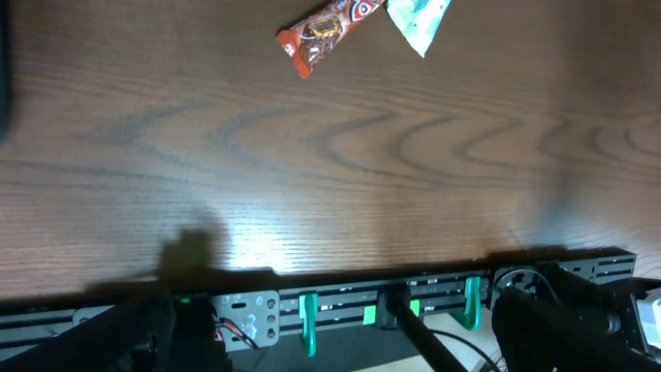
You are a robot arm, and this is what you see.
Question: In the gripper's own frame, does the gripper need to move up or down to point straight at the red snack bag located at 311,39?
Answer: up

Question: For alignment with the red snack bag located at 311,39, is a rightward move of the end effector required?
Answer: no

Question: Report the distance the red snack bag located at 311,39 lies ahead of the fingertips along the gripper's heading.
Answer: 12.2 in

